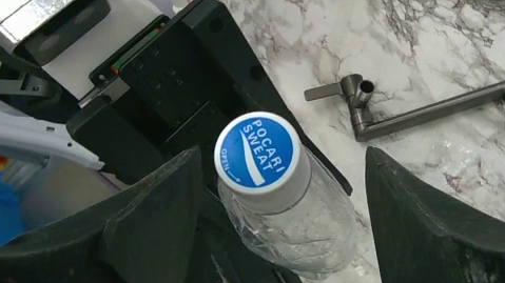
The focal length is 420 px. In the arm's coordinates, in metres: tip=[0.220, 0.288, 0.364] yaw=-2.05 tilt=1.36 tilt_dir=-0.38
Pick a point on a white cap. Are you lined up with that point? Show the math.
White cap: pixel (260, 160)
Spot straight below the gripper: (282, 156)
Gap right in the image ≈ 0.000 m
Gap up in the image ≈ -0.006 m
Image right, in the arm's axes = (cos(yaw), sin(yaw)) = (cos(-2.05), sin(-2.05)) = (-0.461, -0.887)
Image up, in the arm's axes = (-sin(yaw), cos(yaw)) = (0.887, -0.461)
Move = gap right × image right + gap up × image up = 0.000 × (-0.461, -0.887) + (-0.006) × (0.887, -0.461) = (-0.005, 0.003) m
Target = tip + move = (0.220, 0.288) + (-0.005, 0.003) = (0.215, 0.291) m
Distance to move = √((-0.005)² + 0.003²) = 0.006 m
Lined up (within 0.02 m)? 0.006 < 0.02, so yes
